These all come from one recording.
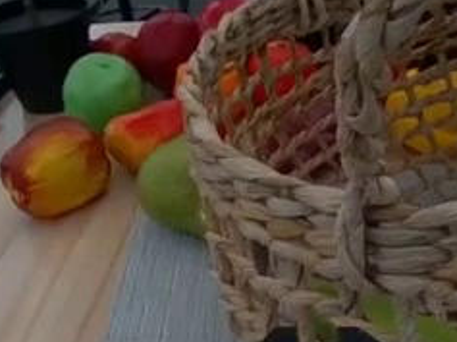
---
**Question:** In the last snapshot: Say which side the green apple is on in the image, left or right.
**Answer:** Left

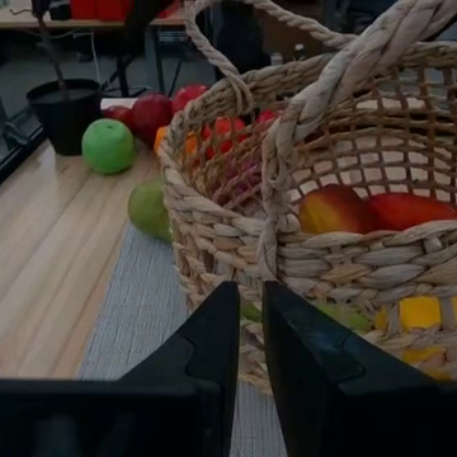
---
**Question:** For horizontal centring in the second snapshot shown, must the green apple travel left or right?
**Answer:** Right

